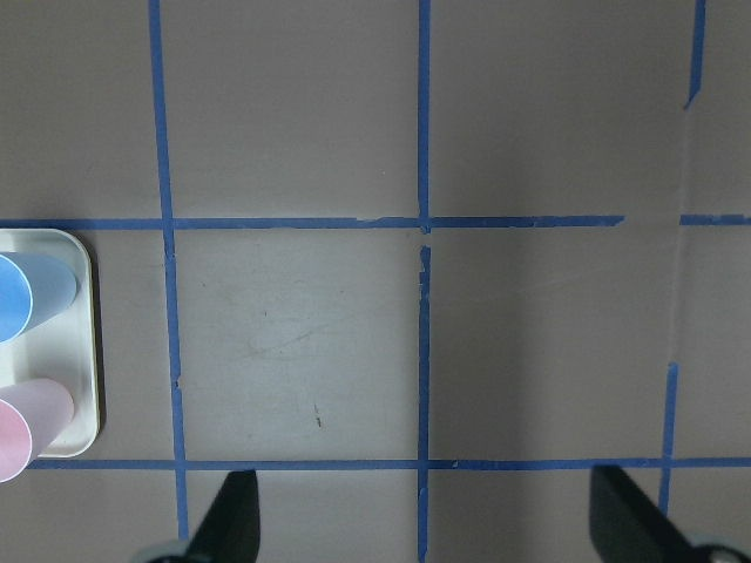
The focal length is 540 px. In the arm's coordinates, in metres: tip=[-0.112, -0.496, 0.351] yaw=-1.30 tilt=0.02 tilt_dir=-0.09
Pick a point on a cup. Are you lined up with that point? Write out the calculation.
Cup: at (38, 405)
Spot straight below the gripper: (392, 308)
Error right in the picture ≈ -0.312 m
Error up in the picture ≈ -0.072 m
Picture right, in the arm's axes = (cos(yaw), sin(yaw)) = (cos(-1.30), sin(-1.30)) = (0.267, -0.964)
Picture up, in the arm's axes = (-sin(yaw), cos(yaw)) = (0.964, 0.267)
Move = error right × picture right + error up × picture up = -0.312 × (0.267, -0.964) + (-0.072) × (0.964, 0.267) = (-0.153, 0.282) m
Target = tip + move = (-0.112, -0.496) + (-0.153, 0.282) = (-0.265, -0.214) m
Length of the move = √((-0.153)² + 0.282²) = 0.321 m
Lined up (within 0.02 m)? 0.321 ≥ 0.02, so no
